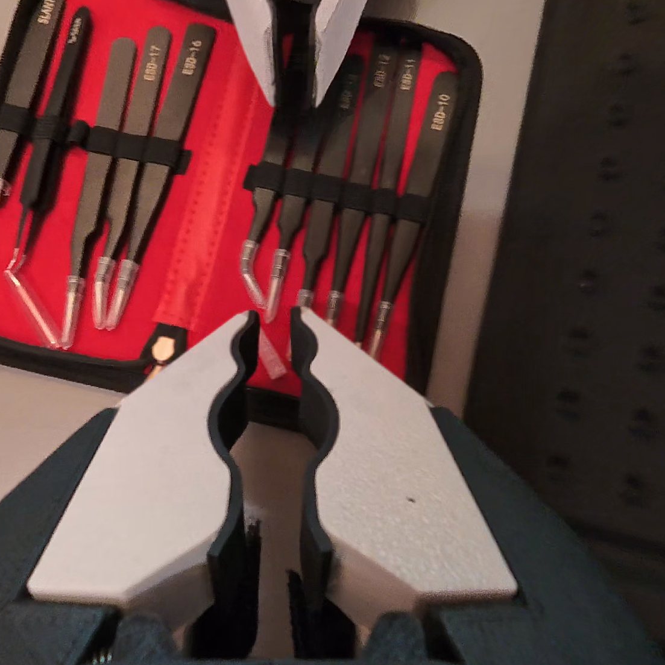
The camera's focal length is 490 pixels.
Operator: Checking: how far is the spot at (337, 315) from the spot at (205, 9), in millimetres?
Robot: 137 millimeters
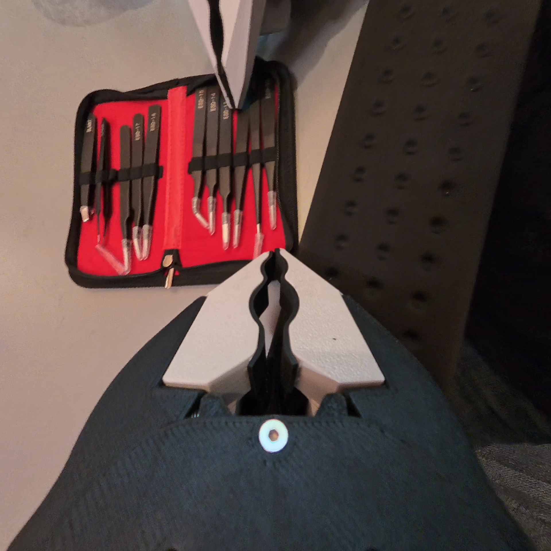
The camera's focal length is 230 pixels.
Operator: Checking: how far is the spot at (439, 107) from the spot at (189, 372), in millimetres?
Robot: 187 millimeters
